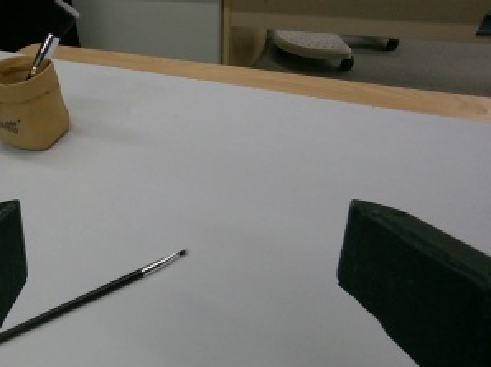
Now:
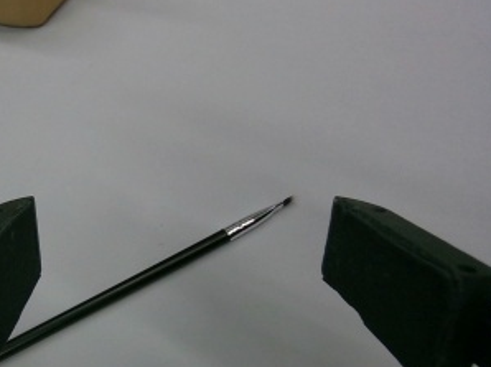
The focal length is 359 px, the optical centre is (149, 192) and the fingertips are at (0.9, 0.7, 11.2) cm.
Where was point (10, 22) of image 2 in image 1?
[28, 146]
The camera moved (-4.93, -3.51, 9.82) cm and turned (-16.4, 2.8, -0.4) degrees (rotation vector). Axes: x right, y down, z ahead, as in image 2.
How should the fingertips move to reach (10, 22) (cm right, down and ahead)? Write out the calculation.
Same point in image 1: (28, 146)
Lens distortion: small
Corrected for the turn = (28, 146) rotated by (16.4, -2.8, 0.4) degrees = (-2, 31)
Shift in x = -2 - 10 = -12 px
Pixels from centre = -2 - 149 = -151 px
Depth = (focal length · move right - pixels from centre · move ahead) / shift = (359 · (-4.93) - (-151) · 9.82) / (-12) = (-1769.87 - (-1482.82)) / (-12) = -287.05 / (-12) = 23.9 cm
Right of the camera = (x - centre x) · depth / focal length = (10 - 149) · 23.9 / 359 = -9.3 cm
Down from the camera = (y - centre y) · depth / focal length = (22 - 192) · 23.9 / 359 = -11.3 cm
From the fingertips = (right, down, depth) - fingertips = (-9.3, -11.3, 23.9) - (0.9, 0.7, 11.2) = (-10.2, -12.0, 12.7) cm
Between the fingers? no
